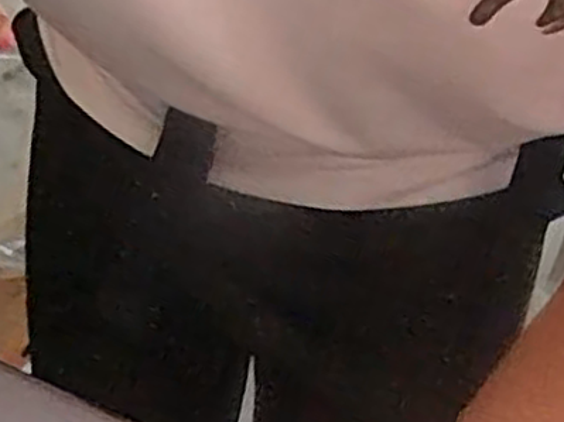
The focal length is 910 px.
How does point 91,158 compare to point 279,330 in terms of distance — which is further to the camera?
point 91,158

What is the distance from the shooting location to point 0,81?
106.4cm

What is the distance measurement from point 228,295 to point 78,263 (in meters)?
0.094

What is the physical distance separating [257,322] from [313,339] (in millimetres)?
32

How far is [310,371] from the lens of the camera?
481 millimetres

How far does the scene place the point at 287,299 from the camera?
0.496 meters

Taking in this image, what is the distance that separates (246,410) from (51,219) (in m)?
0.180

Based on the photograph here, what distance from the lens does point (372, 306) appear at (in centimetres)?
48.7

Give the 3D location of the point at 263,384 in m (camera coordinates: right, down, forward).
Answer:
(-0.010, 0.093, 0.481)

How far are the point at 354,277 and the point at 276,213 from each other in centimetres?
5.7

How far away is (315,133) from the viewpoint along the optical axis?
37.0 centimetres

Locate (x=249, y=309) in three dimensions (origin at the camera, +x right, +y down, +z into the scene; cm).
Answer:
(-1.8, 5.4, 49.7)

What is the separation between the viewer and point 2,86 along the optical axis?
1.076 meters

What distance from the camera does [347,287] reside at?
0.493 meters

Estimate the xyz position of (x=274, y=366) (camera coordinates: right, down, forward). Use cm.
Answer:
(-0.4, 8.4, 48.5)

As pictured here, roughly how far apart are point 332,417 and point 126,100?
194 millimetres

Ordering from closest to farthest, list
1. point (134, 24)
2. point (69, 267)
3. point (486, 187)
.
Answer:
point (134, 24)
point (486, 187)
point (69, 267)

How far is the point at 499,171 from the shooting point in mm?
459

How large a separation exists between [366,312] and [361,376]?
0.112 ft

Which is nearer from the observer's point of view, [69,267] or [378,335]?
[378,335]

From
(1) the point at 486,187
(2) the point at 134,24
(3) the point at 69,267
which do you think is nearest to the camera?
(2) the point at 134,24

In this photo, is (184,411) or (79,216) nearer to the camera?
(184,411)

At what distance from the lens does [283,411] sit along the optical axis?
47.6cm
